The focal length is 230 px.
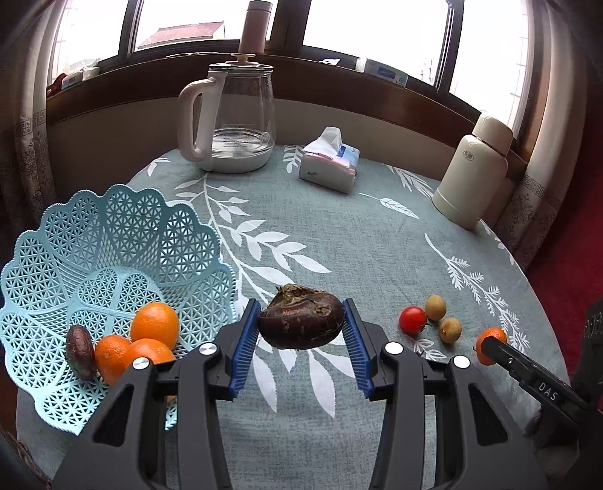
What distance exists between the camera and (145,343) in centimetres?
10.6

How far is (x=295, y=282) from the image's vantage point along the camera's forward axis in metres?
0.23

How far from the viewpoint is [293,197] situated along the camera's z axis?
33.3cm

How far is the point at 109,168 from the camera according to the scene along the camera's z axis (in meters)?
0.52

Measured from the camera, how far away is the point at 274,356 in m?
0.17

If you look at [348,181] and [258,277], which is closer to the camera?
[258,277]

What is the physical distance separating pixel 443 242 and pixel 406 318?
0.20 metres

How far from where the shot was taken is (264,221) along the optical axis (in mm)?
283

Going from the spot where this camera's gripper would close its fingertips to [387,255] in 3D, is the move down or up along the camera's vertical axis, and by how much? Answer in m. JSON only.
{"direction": "up", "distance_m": 0.024}

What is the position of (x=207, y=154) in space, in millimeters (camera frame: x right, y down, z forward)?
(-150, -151, 335)

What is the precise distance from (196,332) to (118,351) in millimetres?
65

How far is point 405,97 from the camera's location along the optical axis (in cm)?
48.4

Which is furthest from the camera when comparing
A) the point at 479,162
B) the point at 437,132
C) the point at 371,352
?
the point at 437,132

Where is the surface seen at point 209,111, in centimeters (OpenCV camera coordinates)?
(-13.6, -20.6, 28.9)

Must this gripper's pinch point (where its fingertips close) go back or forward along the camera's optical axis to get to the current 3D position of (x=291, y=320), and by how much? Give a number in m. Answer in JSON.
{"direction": "back", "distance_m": 0.033}

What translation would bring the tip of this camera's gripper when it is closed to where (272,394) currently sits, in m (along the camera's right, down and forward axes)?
(-0.019, 0.073, 0.014)

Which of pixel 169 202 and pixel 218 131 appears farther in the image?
pixel 218 131

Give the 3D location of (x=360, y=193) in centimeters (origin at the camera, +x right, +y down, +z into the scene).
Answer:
(11.0, -9.7, 39.8)

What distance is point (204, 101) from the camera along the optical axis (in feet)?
0.90

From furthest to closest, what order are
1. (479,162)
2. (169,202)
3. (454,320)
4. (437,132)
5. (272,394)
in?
(437,132) → (479,162) → (169,202) → (454,320) → (272,394)

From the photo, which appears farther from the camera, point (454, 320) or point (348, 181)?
point (348, 181)

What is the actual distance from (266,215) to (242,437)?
24.5 cm

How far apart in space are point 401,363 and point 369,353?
13mm

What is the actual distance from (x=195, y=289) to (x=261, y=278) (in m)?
0.07

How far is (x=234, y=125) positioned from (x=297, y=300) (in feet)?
1.13

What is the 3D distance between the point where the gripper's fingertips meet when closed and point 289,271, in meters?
0.11

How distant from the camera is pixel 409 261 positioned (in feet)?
0.93
